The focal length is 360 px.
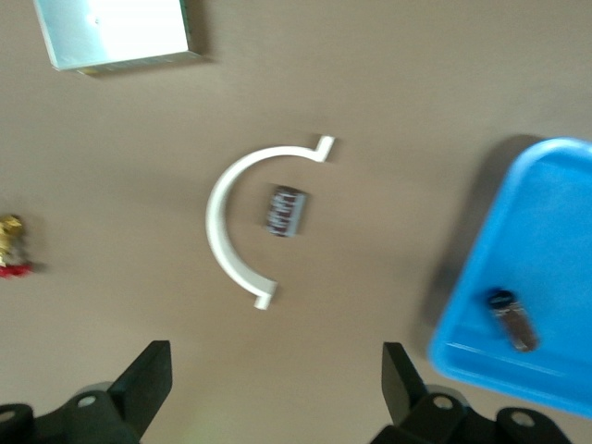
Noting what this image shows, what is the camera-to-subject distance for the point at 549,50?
0.307 meters

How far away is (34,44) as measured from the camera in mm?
360

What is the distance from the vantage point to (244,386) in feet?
1.528

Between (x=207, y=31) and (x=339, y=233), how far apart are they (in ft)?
0.771

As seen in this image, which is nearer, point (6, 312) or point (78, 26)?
point (78, 26)

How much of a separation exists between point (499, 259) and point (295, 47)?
29.1cm

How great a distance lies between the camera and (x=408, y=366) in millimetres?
128

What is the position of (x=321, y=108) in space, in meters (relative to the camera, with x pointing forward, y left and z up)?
(0.345, -0.022, 0.113)

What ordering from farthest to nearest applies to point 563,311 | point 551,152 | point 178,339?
point 178,339 > point 563,311 > point 551,152

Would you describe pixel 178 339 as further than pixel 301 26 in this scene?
Yes

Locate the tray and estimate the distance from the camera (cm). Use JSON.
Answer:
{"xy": [546, 241], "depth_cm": 35.5}

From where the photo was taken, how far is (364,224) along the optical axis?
1.234 ft

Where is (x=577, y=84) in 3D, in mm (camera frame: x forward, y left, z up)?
(312, -244, 124)

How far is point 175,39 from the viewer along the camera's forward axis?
0.305 metres

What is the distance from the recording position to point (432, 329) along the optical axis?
0.406 metres

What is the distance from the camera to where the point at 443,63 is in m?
0.320

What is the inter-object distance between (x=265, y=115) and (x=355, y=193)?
12.0cm

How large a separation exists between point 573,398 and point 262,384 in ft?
1.153
